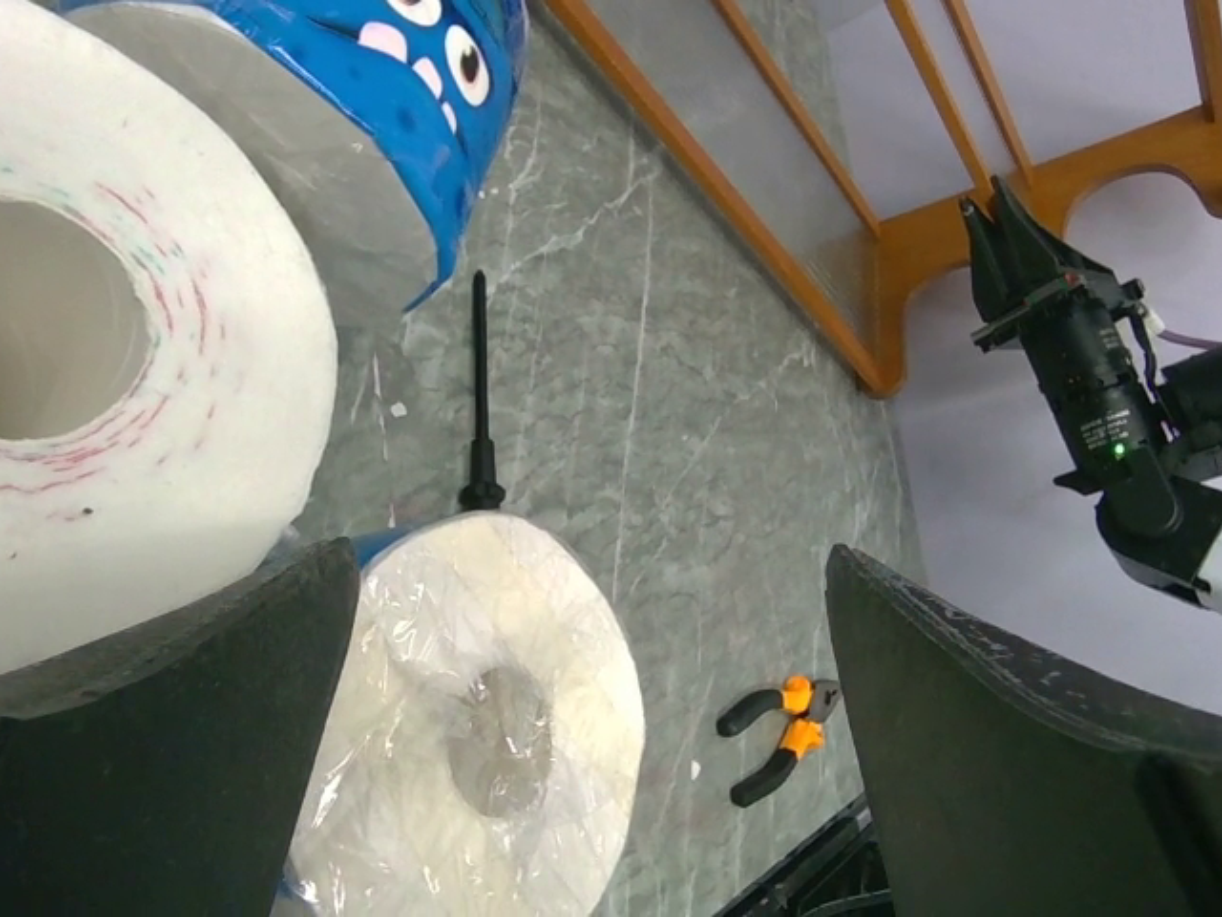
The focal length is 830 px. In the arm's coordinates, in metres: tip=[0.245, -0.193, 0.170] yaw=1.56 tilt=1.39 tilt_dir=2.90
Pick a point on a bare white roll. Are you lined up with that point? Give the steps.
Bare white roll: at (69, 287)
Where the gripper would land, going straight down: (397, 598)
Gap right in the picture: about -0.077 m
Gap up in the picture: about 0.035 m
Picture right, in the arm's axes = (cos(yaw), sin(yaw)) = (cos(1.56), sin(1.56)) = (0.011, 1.000)
Picture up, in the arm's axes = (-sin(yaw), cos(yaw)) = (-1.000, 0.011)
Move = gap right * picture right + gap up * picture up = -0.077 * (0.011, 1.000) + 0.035 * (-1.000, 0.011) = (-0.036, -0.077) m
Target = tip + move = (0.245, -0.193) + (-0.036, -0.077) = (0.209, -0.270) m
Length of the move = sqrt((-0.036)^2 + (-0.077)^2) = 0.085 m
Lined up (within 0.02 m)? 0.085 >= 0.02, so no
